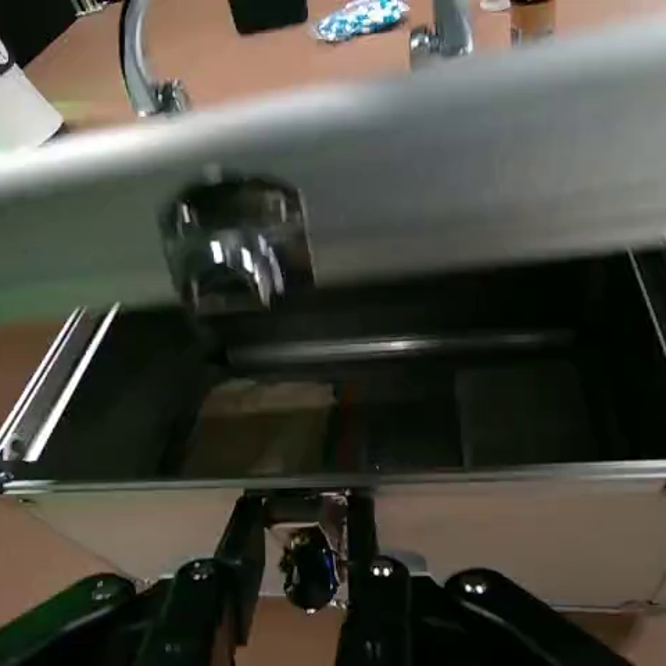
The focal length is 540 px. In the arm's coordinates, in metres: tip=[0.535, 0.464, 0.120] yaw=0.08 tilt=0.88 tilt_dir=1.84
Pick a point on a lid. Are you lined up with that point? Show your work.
Lid: at (350, 154)
Spot straight below the gripper: (308, 523)
Gap right in the image ≈ 0.032 m
Gap up in the image ≈ 0.050 m
Image right, in the arm's axes = (cos(yaw), sin(yaw)) = (cos(0.08), sin(0.08)) = (0.997, 0.080)
Image up, in the arm's axes = (-sin(yaw), cos(yaw)) = (-0.080, 0.997)
Move = gap right × image right + gap up × image up = 0.032 × (0.997, 0.080) + 0.050 × (-0.080, 0.997) = (0.028, 0.052) m
Goal = tip + move = (0.535, 0.464) + (0.028, 0.052) = (0.563, 0.516) m
Length of the move = √(0.028² + 0.052²) = 0.059 m
Lined up (within 0.02 m)? 0.059 ≥ 0.02, so no
